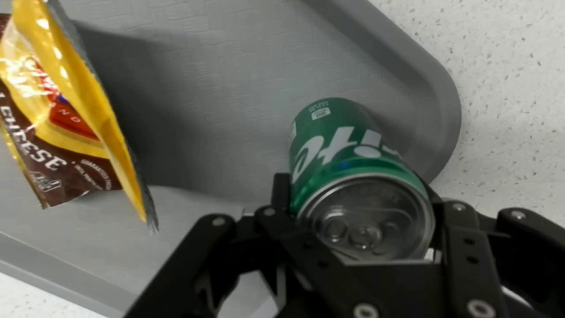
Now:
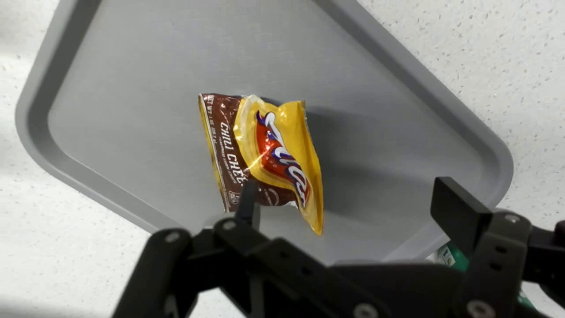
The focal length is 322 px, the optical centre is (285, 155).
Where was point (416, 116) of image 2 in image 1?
[306, 34]
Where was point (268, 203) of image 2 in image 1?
[93, 186]
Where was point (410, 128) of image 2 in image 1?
[301, 56]
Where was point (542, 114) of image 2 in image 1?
[494, 20]
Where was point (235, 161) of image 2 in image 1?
[10, 117]
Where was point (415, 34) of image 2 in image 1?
out of view
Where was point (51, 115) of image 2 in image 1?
out of view
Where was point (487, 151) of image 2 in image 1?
[419, 83]
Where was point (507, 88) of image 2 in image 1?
out of view
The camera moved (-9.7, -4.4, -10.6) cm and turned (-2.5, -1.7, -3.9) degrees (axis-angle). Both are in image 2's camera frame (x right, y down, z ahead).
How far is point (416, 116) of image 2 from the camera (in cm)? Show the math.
Match in image 1: (306, 34)
Lens distortion: small
Corrected for the turn = (306, 34) rotated by (2.5, 1.7, 3.9) degrees = (325, 19)
Shift in y = 19 - 116 = -97 px
Pixels from centre = 19 - 155 = -136 px
Depth = (focal length * move down - pixels from centre * move ahead) / shift = (322 * (-4.4) - (-136) * (-10.6)) / (-97) = (-1416.8 - 1441.6) / (-97) = -2858.4 / (-97) = 29.5 cm
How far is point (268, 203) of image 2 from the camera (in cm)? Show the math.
Match in image 1: (93, 186)
Lens distortion: small
Corrected for the turn = (93, 186) rotated by (2.5, 1.7, 3.9) degrees = (105, 159)
Shift in x = 105 - 268 = -163 px
Pixels from centre = 105 - 285 = -180 px
Depth = (focal length * move right - pixels from centre * move ahead) / shift = (322 * (-9.7) - (-180) * (-10.6)) / (-163) = (-3123.4 - 1908) / (-163) = -5031.4 / (-163) = 30.9 cm
